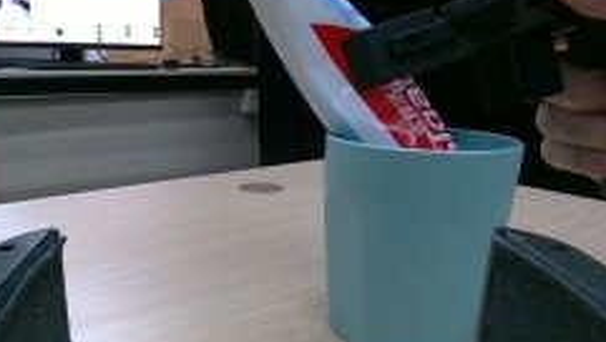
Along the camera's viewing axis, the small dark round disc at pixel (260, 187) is 59.1 cm out.
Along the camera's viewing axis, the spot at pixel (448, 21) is 24.3 cm out.
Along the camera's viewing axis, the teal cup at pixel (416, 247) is 23.6 cm out.
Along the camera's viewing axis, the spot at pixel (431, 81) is 147.6 cm out.
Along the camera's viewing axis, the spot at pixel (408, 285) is 24.1 cm out.
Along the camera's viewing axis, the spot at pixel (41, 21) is 163.2 cm out.
